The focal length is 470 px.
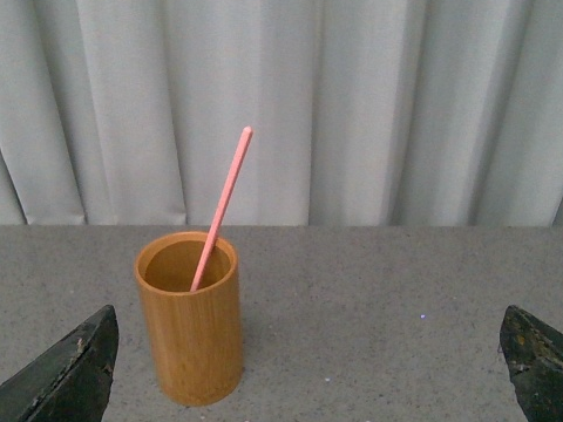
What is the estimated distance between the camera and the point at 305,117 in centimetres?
58.4

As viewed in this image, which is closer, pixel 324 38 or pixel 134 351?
pixel 134 351

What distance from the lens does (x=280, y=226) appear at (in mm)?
645

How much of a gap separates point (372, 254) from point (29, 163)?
450 mm

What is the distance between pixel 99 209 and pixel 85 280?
0.138 m

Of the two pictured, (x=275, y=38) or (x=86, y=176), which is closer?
(x=275, y=38)

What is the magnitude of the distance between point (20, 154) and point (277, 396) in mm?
430

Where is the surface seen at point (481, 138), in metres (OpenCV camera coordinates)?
(0.255, -0.092, 0.605)

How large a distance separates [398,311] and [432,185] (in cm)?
23.6

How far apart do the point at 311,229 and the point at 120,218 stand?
10.39 inches

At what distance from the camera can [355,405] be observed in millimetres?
405

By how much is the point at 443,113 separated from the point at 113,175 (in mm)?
438

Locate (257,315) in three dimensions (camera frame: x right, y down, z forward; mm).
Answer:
(-26, 112, 495)

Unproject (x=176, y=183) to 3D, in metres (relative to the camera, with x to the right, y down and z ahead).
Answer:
(-0.140, -0.037, 0.619)

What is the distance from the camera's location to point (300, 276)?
21.78 inches

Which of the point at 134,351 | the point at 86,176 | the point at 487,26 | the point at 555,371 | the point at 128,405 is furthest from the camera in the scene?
the point at 86,176

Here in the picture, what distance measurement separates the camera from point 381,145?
1.968ft

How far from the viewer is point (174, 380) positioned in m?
0.384

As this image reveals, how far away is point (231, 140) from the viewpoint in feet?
1.948

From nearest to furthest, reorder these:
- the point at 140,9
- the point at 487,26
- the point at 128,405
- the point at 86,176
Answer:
the point at 128,405
the point at 140,9
the point at 487,26
the point at 86,176

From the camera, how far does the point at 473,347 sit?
46.6 cm

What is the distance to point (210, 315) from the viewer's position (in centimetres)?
35.1

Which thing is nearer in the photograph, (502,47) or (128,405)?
(128,405)
